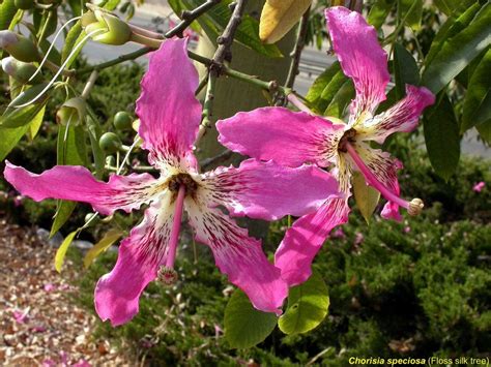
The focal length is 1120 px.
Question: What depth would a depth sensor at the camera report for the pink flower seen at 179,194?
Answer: 50.9 cm.

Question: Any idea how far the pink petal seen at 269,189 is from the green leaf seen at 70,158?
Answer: 12.3 cm.

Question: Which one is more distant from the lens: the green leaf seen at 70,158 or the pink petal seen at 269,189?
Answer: The green leaf.

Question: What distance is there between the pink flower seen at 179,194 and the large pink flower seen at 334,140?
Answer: 7.5 cm.

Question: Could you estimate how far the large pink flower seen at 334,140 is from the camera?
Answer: 51.7 cm.

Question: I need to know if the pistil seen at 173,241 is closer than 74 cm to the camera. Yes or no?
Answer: Yes.

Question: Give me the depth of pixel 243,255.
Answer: 50.5 cm.

